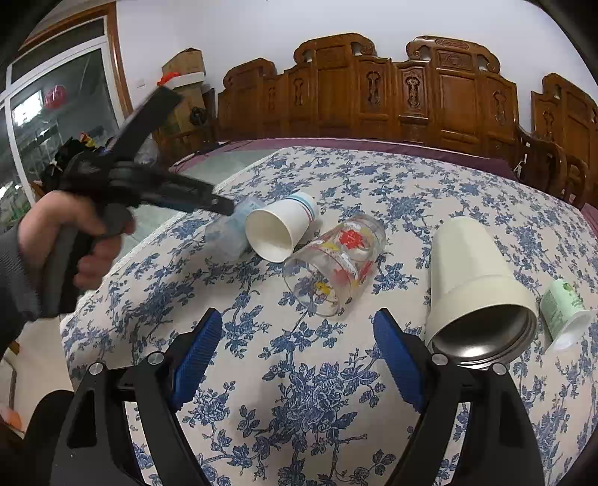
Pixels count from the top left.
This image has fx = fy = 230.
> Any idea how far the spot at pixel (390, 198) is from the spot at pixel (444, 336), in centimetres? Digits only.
26.9
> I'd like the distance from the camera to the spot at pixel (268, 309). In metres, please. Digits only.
0.230
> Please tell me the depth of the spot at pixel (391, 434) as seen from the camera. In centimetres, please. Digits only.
11.9
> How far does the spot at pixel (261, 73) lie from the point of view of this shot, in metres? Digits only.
1.261
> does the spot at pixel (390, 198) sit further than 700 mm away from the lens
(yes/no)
No.
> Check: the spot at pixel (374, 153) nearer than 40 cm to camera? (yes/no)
No.
